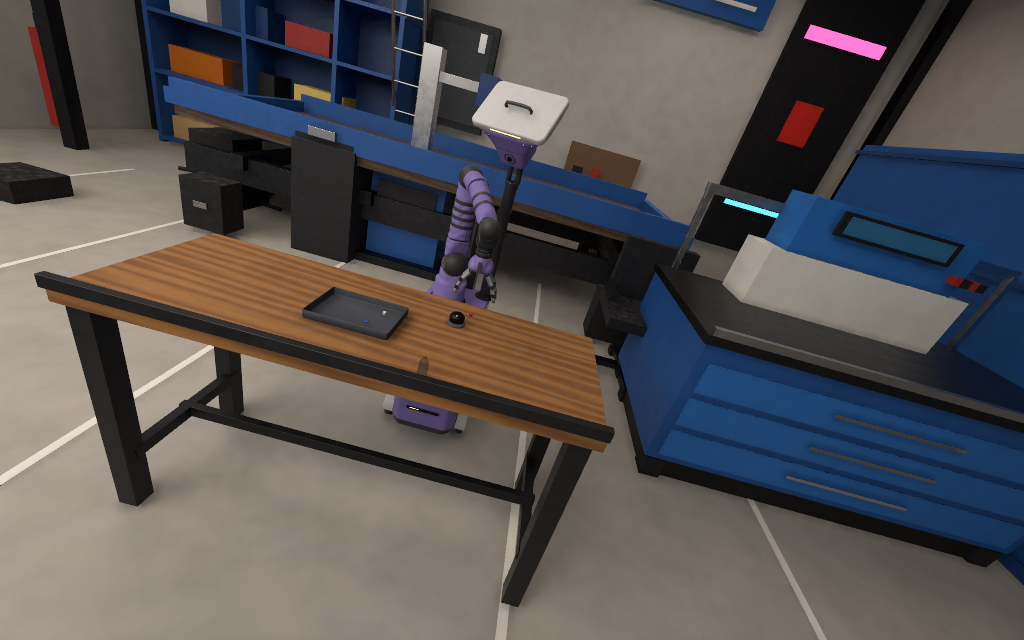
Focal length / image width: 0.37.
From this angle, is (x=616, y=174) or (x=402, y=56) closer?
(x=402, y=56)

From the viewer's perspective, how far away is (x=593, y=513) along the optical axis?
200.3 cm

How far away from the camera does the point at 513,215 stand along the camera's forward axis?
5118 millimetres

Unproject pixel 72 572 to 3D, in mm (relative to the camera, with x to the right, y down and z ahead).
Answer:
(-1408, 809, 1284)

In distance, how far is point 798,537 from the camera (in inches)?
87.09

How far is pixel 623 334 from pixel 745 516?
167.9 cm

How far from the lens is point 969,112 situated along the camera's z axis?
4383 mm

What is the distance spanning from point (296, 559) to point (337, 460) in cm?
47.0

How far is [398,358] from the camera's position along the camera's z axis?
120.3cm

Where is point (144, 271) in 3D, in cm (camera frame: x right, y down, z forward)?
(-115.8, -15.3, 126.3)

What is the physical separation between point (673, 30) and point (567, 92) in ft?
5.196

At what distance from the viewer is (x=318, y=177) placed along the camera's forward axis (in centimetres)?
348.3

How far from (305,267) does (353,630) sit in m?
1.291

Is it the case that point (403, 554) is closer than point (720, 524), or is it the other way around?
point (403, 554)

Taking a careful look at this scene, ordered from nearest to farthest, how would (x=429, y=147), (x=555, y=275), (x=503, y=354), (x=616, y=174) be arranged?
(x=503, y=354) → (x=429, y=147) → (x=555, y=275) → (x=616, y=174)

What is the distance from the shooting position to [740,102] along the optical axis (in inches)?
228.15

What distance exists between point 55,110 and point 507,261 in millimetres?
5300

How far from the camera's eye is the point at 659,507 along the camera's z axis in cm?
214.7

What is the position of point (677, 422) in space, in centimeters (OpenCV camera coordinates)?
(88.5, 54.8, 214.4)

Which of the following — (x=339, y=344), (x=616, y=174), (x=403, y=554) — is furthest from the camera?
(x=616, y=174)

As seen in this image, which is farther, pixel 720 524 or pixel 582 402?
pixel 720 524

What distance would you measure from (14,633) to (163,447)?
69.3cm

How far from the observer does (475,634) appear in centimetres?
141.7
